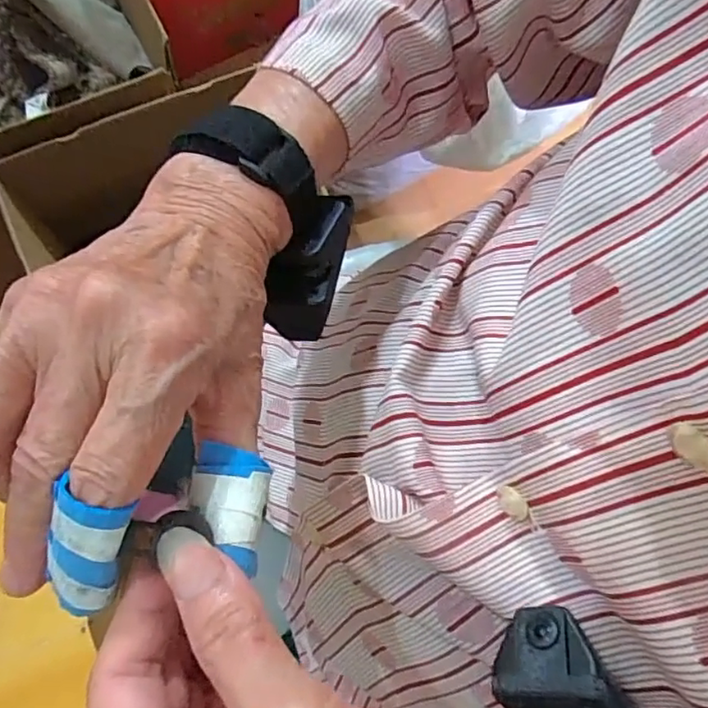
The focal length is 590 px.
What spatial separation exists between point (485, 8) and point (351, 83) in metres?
0.06

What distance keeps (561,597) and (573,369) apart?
3.35 inches

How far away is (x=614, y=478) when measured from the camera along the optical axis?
0.19 m

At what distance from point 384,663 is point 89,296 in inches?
9.46

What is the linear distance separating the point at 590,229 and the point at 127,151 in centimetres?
71.6

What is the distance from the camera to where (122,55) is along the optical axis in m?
0.85

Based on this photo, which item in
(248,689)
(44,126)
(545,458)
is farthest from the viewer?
(44,126)

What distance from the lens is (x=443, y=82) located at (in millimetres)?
284

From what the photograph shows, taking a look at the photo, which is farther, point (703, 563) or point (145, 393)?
point (703, 563)

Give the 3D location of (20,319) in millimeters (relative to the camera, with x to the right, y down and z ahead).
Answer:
(-92, -9, 158)

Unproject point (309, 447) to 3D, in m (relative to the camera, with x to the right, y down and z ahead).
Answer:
(-0.025, 0.051, 0.323)

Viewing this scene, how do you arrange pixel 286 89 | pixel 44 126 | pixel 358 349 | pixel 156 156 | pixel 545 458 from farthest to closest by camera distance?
1. pixel 156 156
2. pixel 44 126
3. pixel 358 349
4. pixel 286 89
5. pixel 545 458

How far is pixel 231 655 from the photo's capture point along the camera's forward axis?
143 millimetres

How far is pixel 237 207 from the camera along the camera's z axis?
214mm

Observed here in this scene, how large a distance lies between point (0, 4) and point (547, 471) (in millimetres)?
955

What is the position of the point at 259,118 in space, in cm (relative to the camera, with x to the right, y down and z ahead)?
(-3.6, -8.9, 22.5)

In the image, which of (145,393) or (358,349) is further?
(358,349)

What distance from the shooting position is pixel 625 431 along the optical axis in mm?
183

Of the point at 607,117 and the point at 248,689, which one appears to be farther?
the point at 607,117

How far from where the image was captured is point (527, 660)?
18.3 centimetres

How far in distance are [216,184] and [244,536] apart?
0.12 metres

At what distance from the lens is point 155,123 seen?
2.410 feet

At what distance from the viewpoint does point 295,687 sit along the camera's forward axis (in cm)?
13.4
